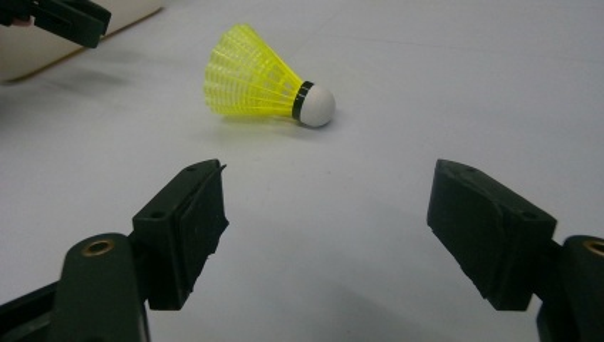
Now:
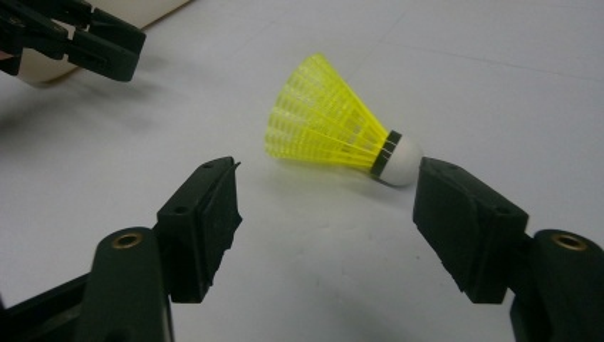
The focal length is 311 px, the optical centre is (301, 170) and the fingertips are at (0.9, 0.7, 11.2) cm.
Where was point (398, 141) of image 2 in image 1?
[310, 87]
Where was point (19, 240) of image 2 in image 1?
out of view
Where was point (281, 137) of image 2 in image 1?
[216, 88]
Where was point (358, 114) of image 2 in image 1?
[278, 68]
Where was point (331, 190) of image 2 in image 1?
[263, 136]
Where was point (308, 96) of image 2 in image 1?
[236, 53]
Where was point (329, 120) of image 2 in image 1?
[254, 71]
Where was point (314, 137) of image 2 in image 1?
[242, 86]
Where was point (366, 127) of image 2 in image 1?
[286, 77]
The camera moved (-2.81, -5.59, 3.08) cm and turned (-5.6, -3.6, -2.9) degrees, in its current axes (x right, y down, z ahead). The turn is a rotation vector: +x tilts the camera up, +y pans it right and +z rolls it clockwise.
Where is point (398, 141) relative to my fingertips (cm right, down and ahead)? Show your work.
In image 1: (310, 87)
Lens distortion: small
Without the rotation = (310, 87) rotated by (5.6, 3.6, 2.9) degrees = (335, 54)
Parallax in y = 54 - 141 = -87 px
Pixels from centre = 54 - 170 = -116 px
Depth = (focal length × move down - pixels from centre × move ahead) / parallax = (311 × (-5.59) - (-116) × 3.08) / (-87) = (-1738.49 - (-357.28)) / (-87) = -1381.21 / (-87) = 15.9 cm
Right of the camera = (x - centre x) × depth / focal length = (398 - 301) × 15.9 / 311 = 5.0 cm
Down from the camera = (y - centre y) × depth / focal length = (141 - 170) × 15.9 / 311 = -1.5 cm
Offset = (right, down, depth) - fingertips = (5.0, -1.5, 15.9) - (0.9, 0.7, 11.2) = (4.1, -2.2, 4.7) cm
Between the fingers? no
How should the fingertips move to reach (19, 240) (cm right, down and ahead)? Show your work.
In image 1: out of view, so can't triangulate
Depth by eye ≈ 18.7 cm
Right of the camera ≈ -17.2 cm
Down from the camera ≈ 4.2 cm
Offset = (right, down, depth) - fingertips = (-17.2, 4.2, 18.7) - (0.9, 0.7, 11.2) = (-18.1, 3.5, 7.5) cm
Between the fingers? no
